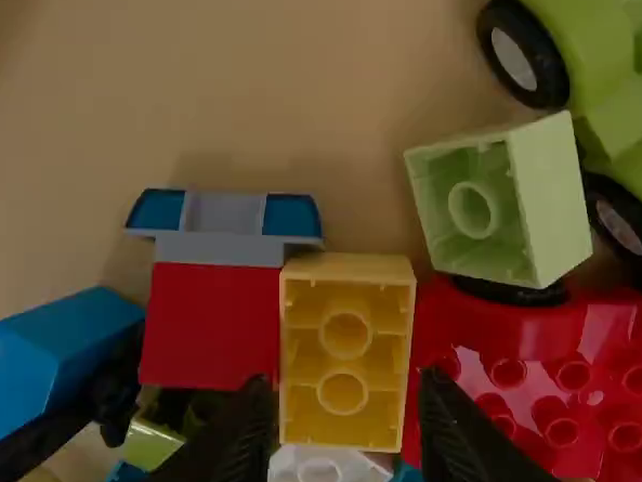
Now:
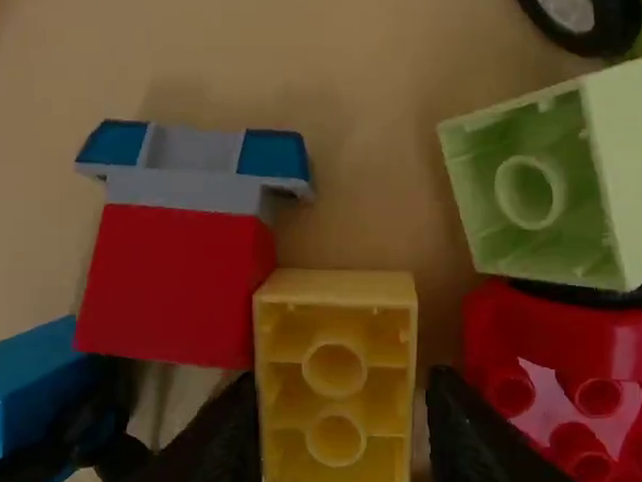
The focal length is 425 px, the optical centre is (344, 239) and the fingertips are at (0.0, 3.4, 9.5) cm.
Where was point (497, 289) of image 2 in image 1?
[444, 286]
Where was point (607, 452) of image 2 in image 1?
[512, 415]
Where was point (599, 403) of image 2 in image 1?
[508, 377]
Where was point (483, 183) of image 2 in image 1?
[439, 198]
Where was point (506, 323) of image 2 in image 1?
[450, 312]
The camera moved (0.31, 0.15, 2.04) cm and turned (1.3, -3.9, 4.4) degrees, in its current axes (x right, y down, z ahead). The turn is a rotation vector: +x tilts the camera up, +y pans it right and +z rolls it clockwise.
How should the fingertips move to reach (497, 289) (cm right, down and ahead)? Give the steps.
In image 1: (444, 286)
Lens distortion: small
Without the rotation = (444, 286) rotated by (-1.3, 3.9, -4.4) degrees = (479, 288)
Shift in x = 479 - 497 = -18 px
Pixels from centre = 479 - 344 = 135 px
Depth = (focal length * move right - pixels from centre * move ahead) / shift = (425 * 0.31 - 135 * 2.04) / (-18) = (131.75 - 275.4) / (-18) = -143.65 / (-18) = 8.0 cm
Right of the camera = (x - centre x) * depth / focal length = (497 - 344) * 8.0 / 425 = 2.9 cm
Down from the camera = (y - centre y) * depth / focal length = (289 - 239) * 8.0 / 425 = 0.9 cm
Offset = (right, down, depth) - fingertips = (2.9, 0.9, 8.0) - (0.0, 3.4, 9.5) = (2.9, -2.5, -1.5) cm
Between the fingers? no
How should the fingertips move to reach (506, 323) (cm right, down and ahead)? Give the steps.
In image 1: (450, 312)
Lens distortion: small
Without the rotation = (450, 312) rotated by (-1.3, 3.9, -4.4) degrees = (488, 314)
Shift in x = 488 - 506 = -18 px
Pixels from centre = 488 - 344 = 144 px
Depth = (focal length * move right - pixels from centre * move ahead) / shift = (425 * 0.31 - 144 * 2.04) / (-18) = (131.75 - 293.76) / (-18) = -162.01 / (-18) = 9.0 cm
Right of the camera = (x - centre x) * depth / focal length = (506 - 344) * 9.0 / 425 = 3.4 cm
Down from the camera = (y - centre y) * depth / focal length = (323 - 239) * 9.0 / 425 = 1.8 cm
Offset = (right, down, depth) - fingertips = (3.4, 1.8, 9.0) - (0.0, 3.4, 9.5) = (3.4, -1.6, -0.5) cm
Between the fingers? maybe
